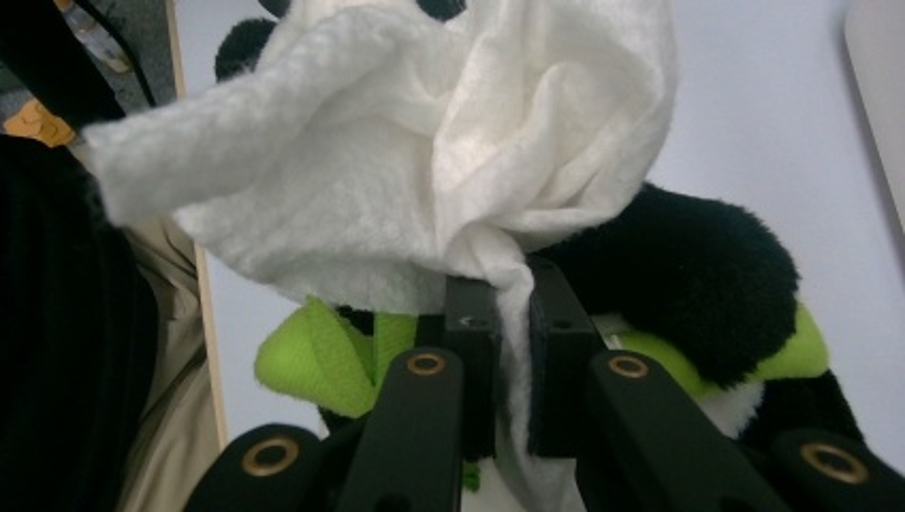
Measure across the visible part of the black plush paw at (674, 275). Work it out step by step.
Real span ≈ 3.1 cm
Edges: (645, 328), (717, 200)
Apparent span = √((717 − 645)² + (328 − 200)²) = 147 px
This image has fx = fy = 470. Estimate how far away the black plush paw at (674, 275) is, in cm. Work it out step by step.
Distance from the camera = focal length × real span / apparent span = 470 × 3.1 / 147 = 9.9 cm
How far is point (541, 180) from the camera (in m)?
0.092
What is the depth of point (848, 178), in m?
0.234
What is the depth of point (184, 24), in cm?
27.2
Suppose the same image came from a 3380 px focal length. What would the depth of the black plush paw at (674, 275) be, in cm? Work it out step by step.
Distance from the camera = focal length × real span / apparent span = 3380 × 3.1 / 147 = 71.3 cm
